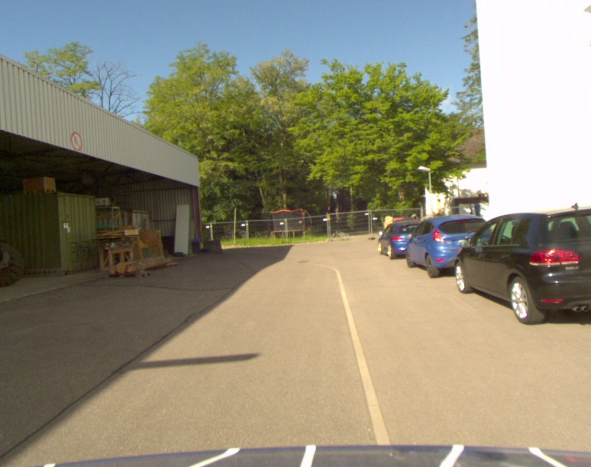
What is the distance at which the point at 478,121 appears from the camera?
35.3m

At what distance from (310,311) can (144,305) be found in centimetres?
364

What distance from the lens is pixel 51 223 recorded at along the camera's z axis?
15.2m

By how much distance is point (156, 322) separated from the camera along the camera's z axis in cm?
765

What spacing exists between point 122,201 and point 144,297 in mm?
17134

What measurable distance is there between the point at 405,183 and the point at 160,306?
3337 cm

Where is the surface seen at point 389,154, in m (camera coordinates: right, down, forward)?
(7.22, -5.95, 32.69)

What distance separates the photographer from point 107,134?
15024mm

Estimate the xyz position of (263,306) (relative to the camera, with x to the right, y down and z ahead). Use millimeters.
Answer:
(-613, 1470, 8841)

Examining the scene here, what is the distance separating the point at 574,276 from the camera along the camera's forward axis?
15.8 feet

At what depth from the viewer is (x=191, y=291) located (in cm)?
1119

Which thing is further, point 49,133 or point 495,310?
point 49,133

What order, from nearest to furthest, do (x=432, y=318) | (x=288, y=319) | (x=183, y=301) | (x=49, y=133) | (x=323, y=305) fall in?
(x=432, y=318), (x=288, y=319), (x=323, y=305), (x=183, y=301), (x=49, y=133)

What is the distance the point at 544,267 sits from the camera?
4.94 m

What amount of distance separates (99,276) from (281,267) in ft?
21.3

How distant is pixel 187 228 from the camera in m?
25.5

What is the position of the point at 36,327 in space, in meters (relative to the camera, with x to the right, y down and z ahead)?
(-4.49, 1.63, 7.81)

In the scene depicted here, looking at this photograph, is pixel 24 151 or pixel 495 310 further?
pixel 24 151

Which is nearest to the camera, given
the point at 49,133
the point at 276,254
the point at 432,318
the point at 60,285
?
the point at 432,318

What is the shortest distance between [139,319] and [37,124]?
21.9ft

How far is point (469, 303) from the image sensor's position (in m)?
7.85

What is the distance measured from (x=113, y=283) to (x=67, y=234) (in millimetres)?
3638

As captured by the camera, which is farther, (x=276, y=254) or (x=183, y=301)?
(x=276, y=254)
